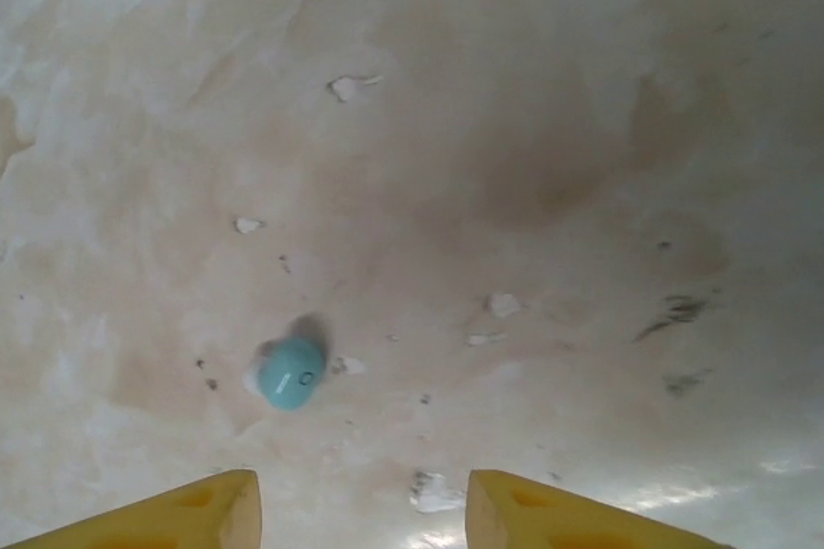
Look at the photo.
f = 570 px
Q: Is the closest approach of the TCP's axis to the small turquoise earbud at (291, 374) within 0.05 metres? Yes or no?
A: Yes.
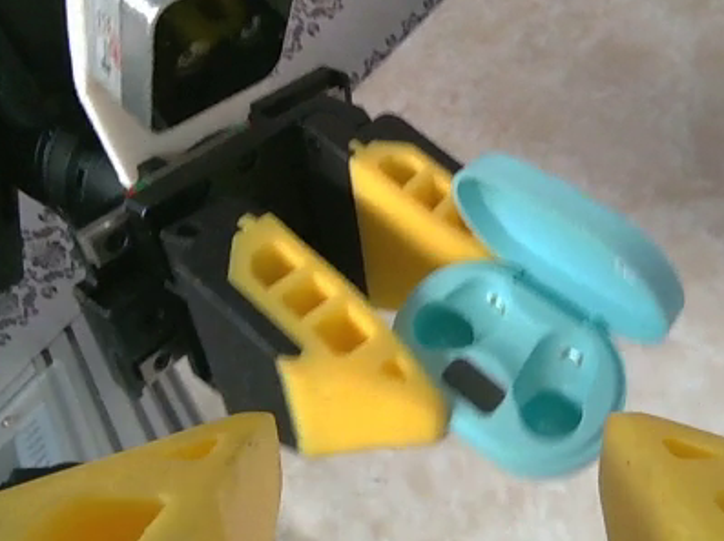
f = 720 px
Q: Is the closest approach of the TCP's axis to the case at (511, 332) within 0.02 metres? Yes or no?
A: No.
